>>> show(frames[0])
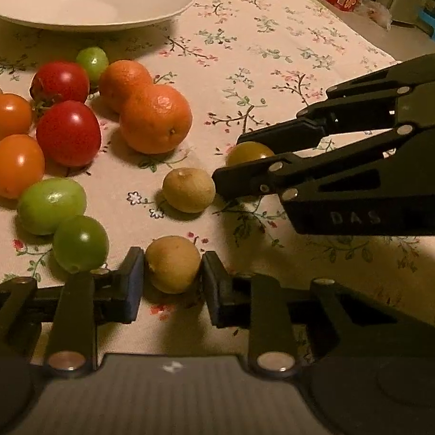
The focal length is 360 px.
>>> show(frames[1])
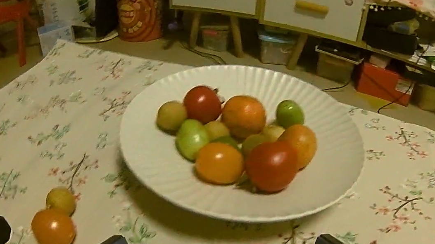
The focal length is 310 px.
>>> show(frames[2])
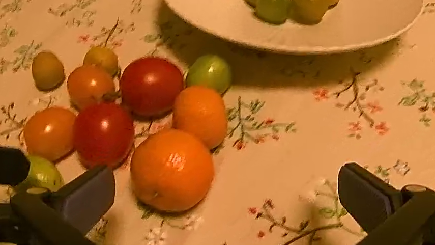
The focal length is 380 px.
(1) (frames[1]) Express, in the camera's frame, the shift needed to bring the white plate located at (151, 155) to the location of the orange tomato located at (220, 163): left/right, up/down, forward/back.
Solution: right: 2.1 inches, then down: 0.2 inches, then back: 0.5 inches
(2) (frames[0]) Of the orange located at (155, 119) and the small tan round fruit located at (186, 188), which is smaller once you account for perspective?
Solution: the small tan round fruit
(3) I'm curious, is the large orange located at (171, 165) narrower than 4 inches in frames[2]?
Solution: yes
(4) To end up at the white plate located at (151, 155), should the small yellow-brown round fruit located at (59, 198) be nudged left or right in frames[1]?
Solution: right
